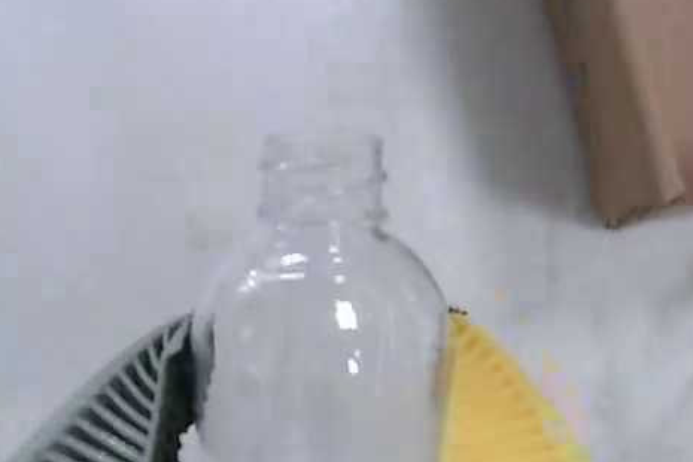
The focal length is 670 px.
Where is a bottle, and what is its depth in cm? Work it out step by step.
Location: (318, 333)
Edge pixels: (197, 359), (437, 359)
Span in the image = 437 − 197 = 240 px
Real span ≈ 4.1 cm
Distance = focal length × real span / span in the image = 670 × 4.1 / 240 = 11.4 cm
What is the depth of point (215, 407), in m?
0.117
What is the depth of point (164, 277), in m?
0.216
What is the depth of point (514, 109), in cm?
19.7
